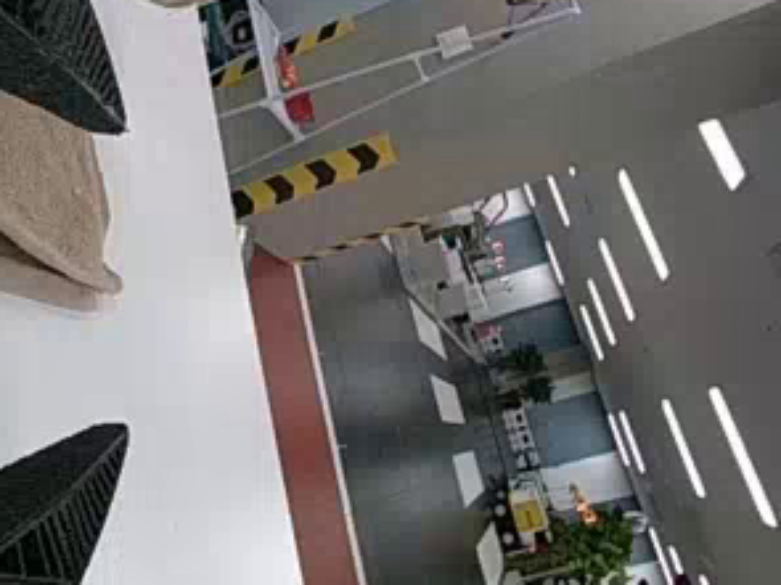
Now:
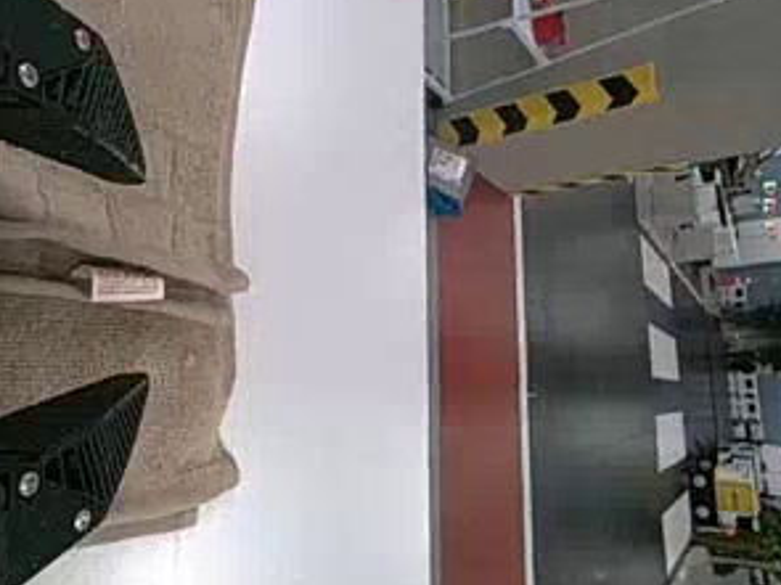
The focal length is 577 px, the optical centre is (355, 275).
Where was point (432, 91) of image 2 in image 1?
hidden
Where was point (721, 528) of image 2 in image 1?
[524, 548]
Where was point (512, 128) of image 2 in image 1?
[282, 196]
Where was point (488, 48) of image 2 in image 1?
[250, 127]
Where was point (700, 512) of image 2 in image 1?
[506, 539]
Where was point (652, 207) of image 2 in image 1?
[413, 273]
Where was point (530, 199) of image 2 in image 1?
[309, 267]
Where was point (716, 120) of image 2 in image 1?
[441, 177]
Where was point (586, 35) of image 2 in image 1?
[330, 113]
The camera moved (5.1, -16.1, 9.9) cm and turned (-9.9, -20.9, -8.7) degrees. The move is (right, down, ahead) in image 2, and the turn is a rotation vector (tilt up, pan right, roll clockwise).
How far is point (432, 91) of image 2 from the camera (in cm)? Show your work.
Same point in image 1: hidden, so can't triangulate
Estimated depth ~ 227.4 cm
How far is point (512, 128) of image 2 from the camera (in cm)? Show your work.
Same point in image 1: (282, 196)
Lens distortion: small
Without the rotation = (282, 196) rotated by (9.9, 20.9, 8.7) degrees = (519, 93)
Shift in y = 93 - 128 = -35 px
Pixels from centre = 93 - 275 = -182 px
Depth = (focal length * move down - pixels from centre * move ahead) / shift = (577 * (-16.1) - (-182) * 9.9) / (-35) = (-9289.7 - (-1801.8)) / (-35) = -7487.9 / (-35) = 213.9 cm
